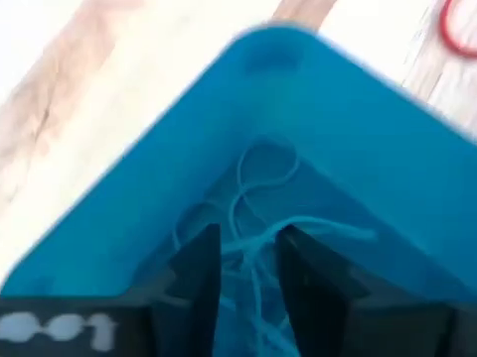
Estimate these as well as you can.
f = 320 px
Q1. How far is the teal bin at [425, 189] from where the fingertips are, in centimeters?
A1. 6.5 centimeters

